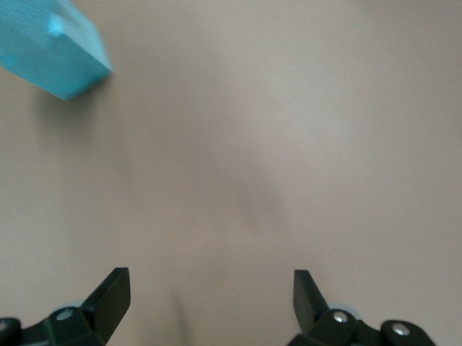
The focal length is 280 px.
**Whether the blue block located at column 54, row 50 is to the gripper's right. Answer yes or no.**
No

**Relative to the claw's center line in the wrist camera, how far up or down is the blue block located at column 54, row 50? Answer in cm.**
up by 15.6

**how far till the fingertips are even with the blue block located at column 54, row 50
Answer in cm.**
9.2

